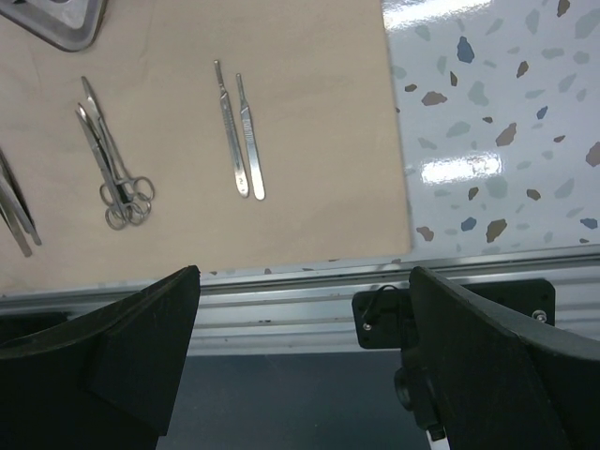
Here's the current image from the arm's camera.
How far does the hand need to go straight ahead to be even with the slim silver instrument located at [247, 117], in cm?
About 23.4 centimeters along the axis.

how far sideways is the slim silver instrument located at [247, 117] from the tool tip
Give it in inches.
2.3 inches left to line up with the slim silver instrument located at [247, 117].

